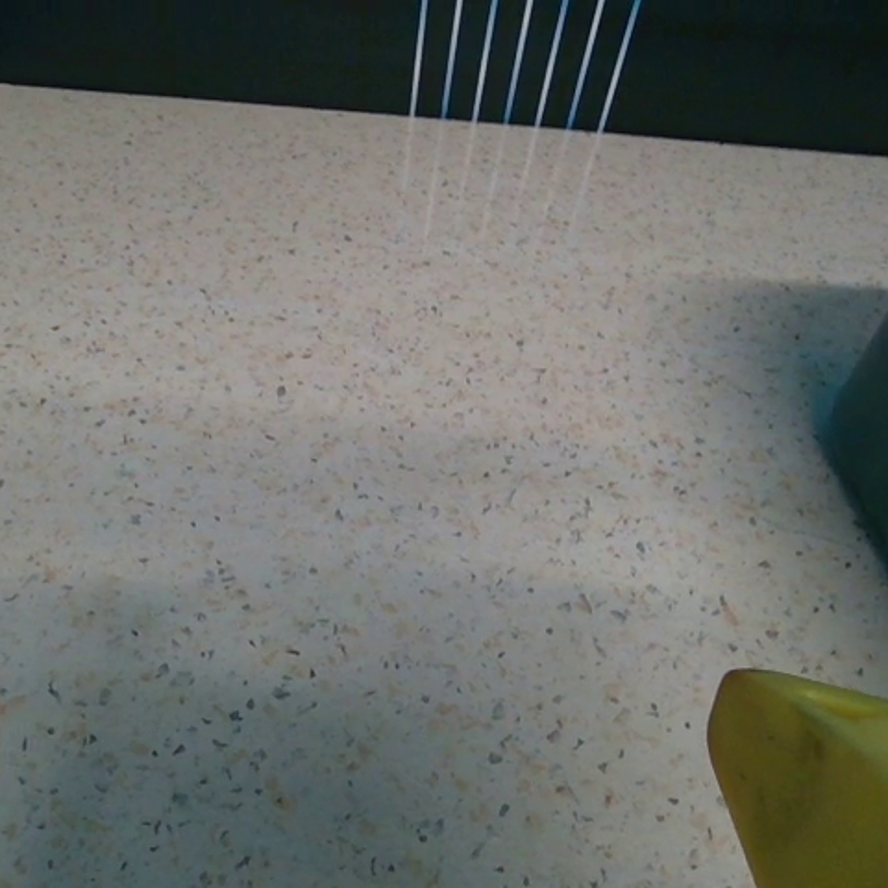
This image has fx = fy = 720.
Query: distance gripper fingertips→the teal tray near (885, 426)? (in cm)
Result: 19.8
